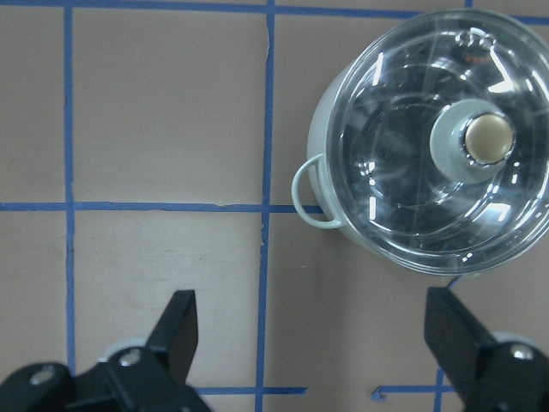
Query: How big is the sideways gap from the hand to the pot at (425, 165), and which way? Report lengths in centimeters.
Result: 14.0 centimeters right
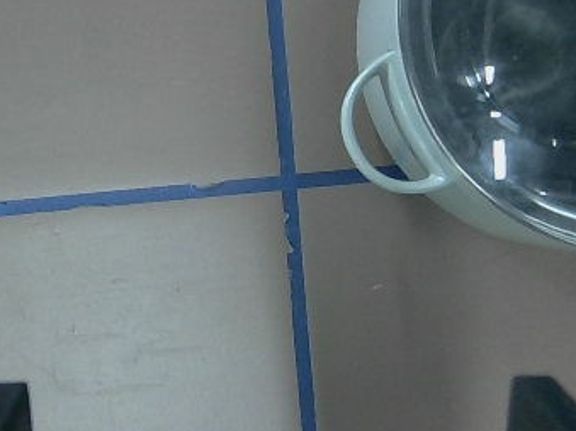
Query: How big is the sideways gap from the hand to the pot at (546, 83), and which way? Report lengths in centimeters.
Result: 17.0 centimeters right
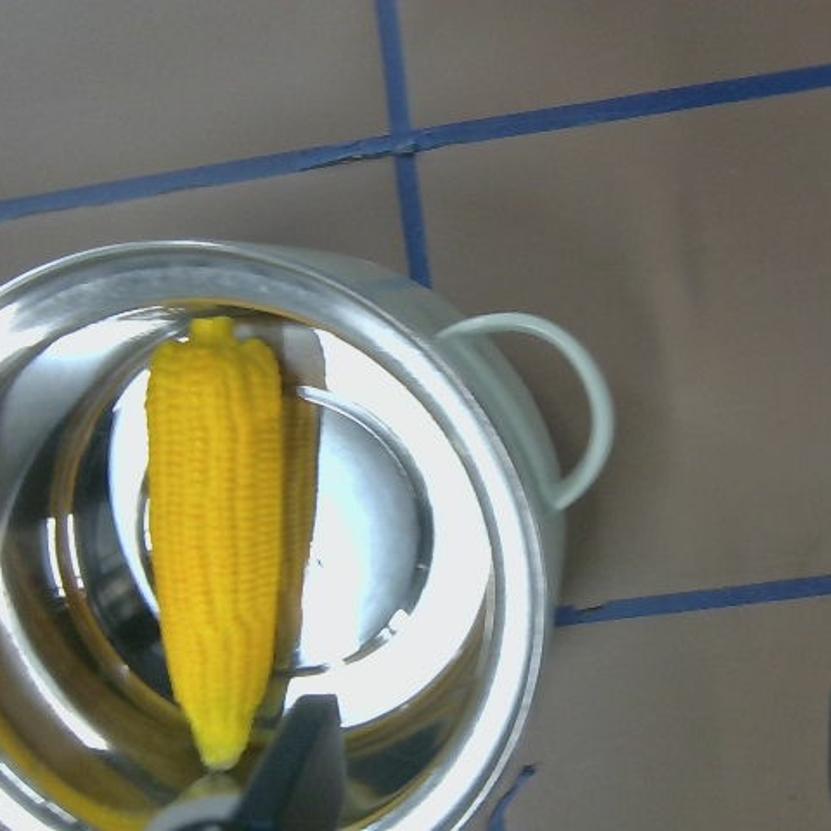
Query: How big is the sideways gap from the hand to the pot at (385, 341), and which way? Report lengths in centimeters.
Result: 5.6 centimeters left
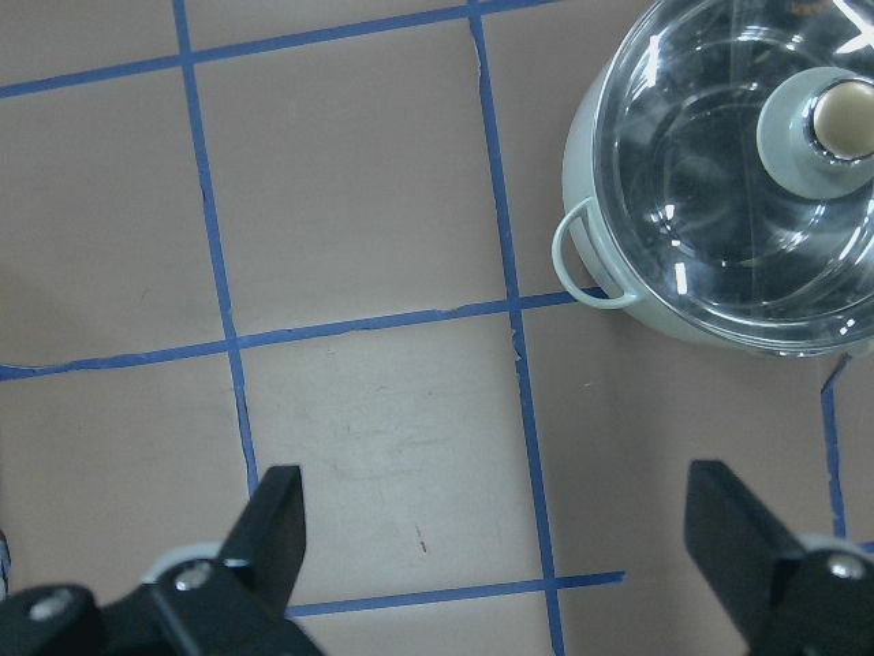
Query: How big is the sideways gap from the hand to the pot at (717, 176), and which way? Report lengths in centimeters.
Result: 17.0 centimeters right
